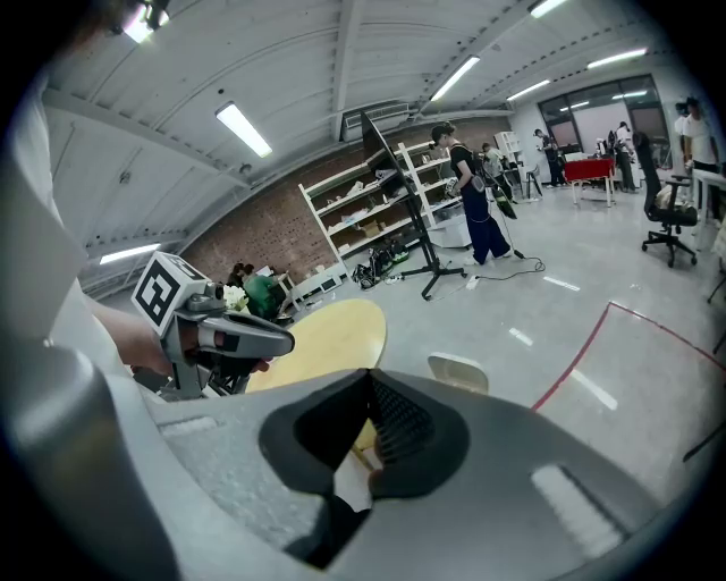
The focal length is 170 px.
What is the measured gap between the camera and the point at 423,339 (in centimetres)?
131.2

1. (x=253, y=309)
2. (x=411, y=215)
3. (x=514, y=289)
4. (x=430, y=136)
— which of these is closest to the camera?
(x=514, y=289)

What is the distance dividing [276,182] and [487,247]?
150.23 inches

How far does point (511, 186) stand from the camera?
3.044 m

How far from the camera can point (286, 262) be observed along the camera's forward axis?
3.459m

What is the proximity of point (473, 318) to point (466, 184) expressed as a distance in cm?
125.0

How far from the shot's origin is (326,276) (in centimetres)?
367.5

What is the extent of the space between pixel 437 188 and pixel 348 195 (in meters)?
2.153

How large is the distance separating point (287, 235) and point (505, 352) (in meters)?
3.798

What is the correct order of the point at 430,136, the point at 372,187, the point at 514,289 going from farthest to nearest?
the point at 430,136 → the point at 372,187 → the point at 514,289

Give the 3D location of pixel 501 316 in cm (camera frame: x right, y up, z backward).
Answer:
(101.3, -23.4, -110.3)

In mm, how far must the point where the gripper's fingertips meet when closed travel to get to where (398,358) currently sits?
1292

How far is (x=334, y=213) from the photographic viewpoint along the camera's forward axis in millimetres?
3289

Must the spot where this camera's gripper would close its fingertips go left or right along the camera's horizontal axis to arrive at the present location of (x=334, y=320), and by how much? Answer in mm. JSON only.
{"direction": "left", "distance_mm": 131}

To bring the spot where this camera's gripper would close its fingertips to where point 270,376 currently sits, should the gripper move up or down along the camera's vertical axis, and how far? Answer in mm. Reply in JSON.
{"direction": "down", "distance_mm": 278}

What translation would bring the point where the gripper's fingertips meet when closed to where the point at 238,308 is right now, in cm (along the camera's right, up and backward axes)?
(-46.7, -3.1, -43.5)

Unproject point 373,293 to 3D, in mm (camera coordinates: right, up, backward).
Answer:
(81, -117, -2458)

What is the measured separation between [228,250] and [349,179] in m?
2.999

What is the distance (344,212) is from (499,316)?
124.06 inches

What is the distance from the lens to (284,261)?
3.440 metres

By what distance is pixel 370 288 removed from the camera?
2655mm

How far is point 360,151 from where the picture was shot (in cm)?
306.2

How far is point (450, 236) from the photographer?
2438 mm

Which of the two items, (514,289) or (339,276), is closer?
(514,289)

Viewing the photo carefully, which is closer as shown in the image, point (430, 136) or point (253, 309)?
point (253, 309)

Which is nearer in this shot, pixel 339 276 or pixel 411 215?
pixel 411 215

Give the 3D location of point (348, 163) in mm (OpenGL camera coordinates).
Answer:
(-399, 2499, -3108)
